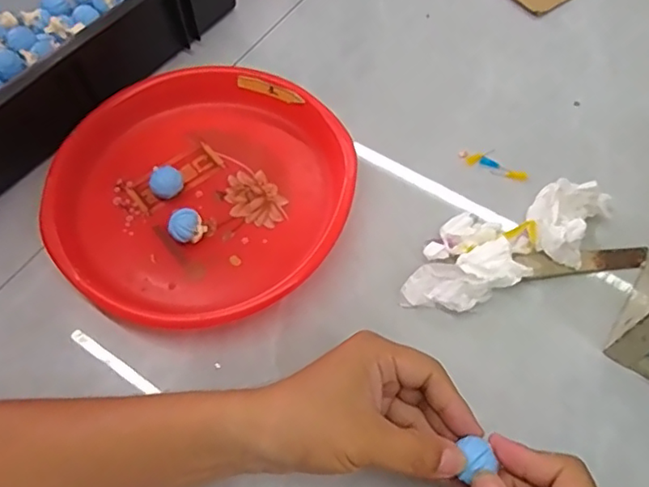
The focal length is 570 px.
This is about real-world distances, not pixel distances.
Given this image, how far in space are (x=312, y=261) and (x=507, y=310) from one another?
15.5cm

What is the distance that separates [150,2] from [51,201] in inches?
7.66

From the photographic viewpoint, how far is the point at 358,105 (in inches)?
21.68

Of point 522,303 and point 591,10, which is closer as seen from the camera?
point 522,303

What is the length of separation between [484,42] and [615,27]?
0.136 m

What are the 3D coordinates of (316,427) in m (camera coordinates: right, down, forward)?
(-0.005, 0.103, 0.319)

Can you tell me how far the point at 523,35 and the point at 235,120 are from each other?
308 millimetres

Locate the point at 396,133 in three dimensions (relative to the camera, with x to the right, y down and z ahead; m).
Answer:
(0.068, -0.102, 0.533)

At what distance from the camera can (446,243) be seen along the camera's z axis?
0.455 meters

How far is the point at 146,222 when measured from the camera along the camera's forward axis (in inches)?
19.27

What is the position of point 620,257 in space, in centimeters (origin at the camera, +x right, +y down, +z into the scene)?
(24.0, 1.1, 46.3)

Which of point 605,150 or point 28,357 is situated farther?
point 605,150

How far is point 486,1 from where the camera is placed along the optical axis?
0.620 m

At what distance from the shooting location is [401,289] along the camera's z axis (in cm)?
44.7

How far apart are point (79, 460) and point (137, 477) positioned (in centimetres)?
3.5

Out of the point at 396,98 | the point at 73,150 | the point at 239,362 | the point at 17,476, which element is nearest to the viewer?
the point at 17,476

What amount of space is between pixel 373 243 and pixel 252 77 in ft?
0.649

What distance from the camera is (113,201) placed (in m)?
0.499

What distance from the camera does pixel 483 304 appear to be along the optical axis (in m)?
0.442

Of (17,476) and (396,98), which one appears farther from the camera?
(396,98)

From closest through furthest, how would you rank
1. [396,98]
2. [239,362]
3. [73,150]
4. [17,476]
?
[17,476] → [239,362] → [73,150] → [396,98]

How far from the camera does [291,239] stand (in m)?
0.475

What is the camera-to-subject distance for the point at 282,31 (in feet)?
2.005
